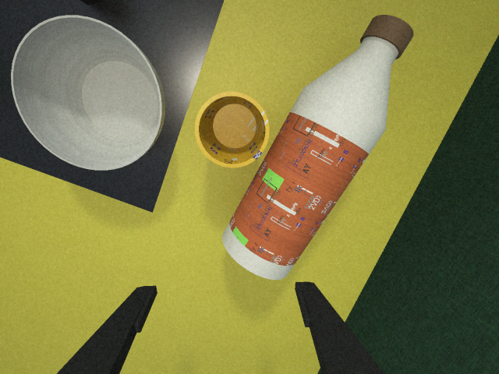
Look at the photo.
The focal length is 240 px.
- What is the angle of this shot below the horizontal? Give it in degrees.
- Approx. 72°
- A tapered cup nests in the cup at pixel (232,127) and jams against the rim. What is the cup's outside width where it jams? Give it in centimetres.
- Approx. 4.6 cm
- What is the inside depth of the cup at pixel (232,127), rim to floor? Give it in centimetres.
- Approx. 4.8 cm
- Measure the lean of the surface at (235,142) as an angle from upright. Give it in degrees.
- Approx. 90°
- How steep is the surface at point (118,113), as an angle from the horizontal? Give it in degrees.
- Approx. 0°
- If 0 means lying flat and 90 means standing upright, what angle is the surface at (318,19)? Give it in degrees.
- Approx. 0°
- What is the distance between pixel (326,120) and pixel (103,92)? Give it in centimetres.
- Approx. 18.1 cm
